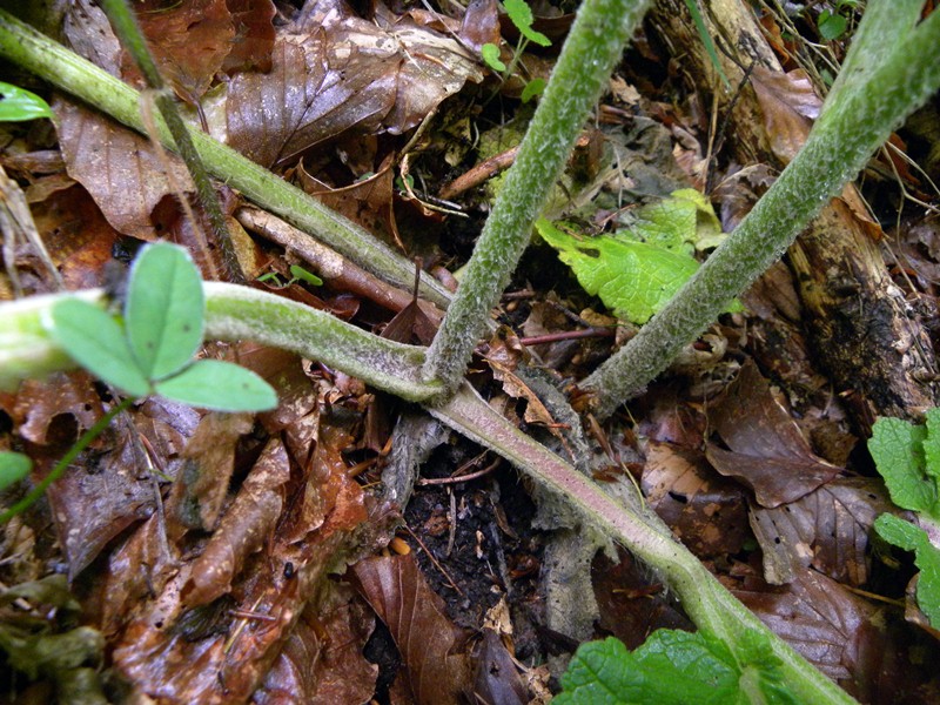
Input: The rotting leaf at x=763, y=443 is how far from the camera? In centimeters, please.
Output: 23.0 centimeters.
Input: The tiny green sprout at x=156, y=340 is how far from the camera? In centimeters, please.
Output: 10.6 centimeters.
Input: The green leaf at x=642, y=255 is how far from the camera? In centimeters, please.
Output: 23.0 centimeters.
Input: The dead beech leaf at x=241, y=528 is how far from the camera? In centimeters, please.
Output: 15.1 centimeters.
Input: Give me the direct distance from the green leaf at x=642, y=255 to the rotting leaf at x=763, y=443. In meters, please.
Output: 0.074 meters.
